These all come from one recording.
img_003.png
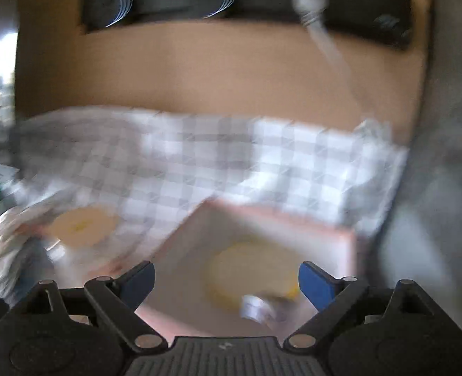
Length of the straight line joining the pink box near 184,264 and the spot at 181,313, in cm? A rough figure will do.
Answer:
6 cm
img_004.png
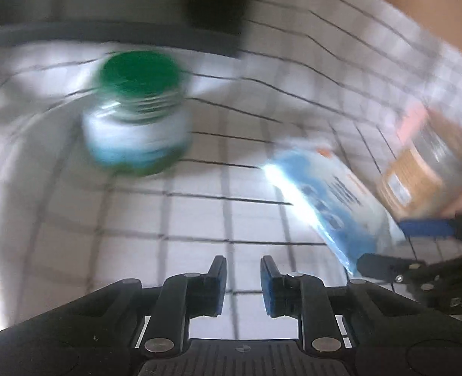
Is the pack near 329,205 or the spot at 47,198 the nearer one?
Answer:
the spot at 47,198
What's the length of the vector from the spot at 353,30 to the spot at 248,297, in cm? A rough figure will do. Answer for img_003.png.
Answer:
34 cm
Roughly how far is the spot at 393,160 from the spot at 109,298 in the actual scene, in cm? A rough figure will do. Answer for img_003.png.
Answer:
31 cm
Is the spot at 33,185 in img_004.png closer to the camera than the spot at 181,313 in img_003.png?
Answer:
yes
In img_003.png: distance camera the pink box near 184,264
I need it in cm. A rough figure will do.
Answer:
28 cm
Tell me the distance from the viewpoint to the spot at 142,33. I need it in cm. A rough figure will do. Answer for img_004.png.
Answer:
18 cm
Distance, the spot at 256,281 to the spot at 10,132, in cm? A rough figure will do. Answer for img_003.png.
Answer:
41 cm
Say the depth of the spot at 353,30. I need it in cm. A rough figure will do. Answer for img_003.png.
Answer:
25 cm
